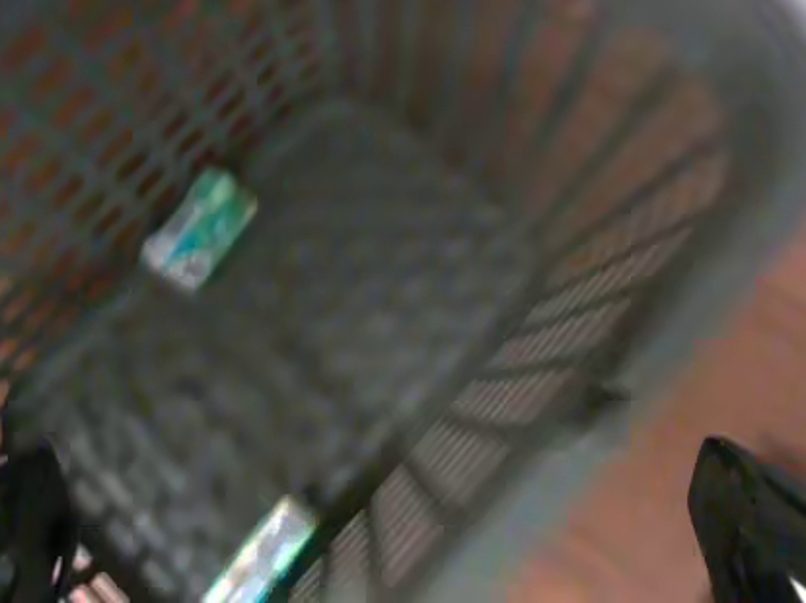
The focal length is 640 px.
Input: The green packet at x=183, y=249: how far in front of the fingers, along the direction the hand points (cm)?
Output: About 30.2 cm
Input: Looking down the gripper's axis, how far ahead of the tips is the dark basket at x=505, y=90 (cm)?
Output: About 28.3 cm
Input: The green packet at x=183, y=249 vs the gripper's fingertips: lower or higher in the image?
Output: Higher
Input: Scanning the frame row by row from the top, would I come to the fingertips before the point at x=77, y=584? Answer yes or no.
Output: Yes
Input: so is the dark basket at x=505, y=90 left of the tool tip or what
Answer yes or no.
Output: No
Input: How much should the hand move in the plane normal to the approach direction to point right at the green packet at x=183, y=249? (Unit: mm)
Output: 130 mm to the left, then 108 mm down
